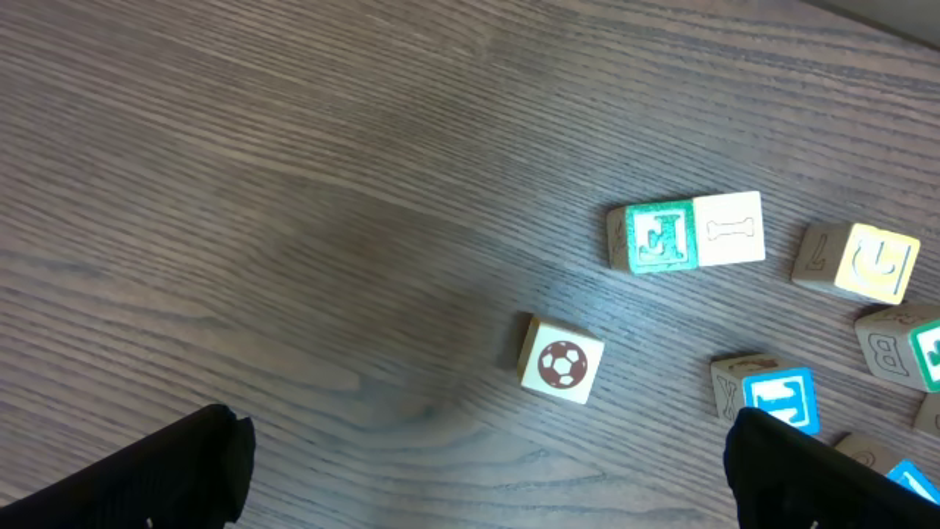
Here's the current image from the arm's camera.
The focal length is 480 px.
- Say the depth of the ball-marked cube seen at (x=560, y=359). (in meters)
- Roughly 0.210 meters.
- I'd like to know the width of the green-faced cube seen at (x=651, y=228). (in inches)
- Maybe 1.5 inches.
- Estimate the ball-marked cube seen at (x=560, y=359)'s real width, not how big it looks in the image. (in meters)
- Probably around 0.033 meters.
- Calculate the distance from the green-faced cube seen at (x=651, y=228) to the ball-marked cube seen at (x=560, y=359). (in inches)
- 2.7 inches
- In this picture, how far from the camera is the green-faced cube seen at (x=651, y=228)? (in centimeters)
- That's 20.8 centimeters.
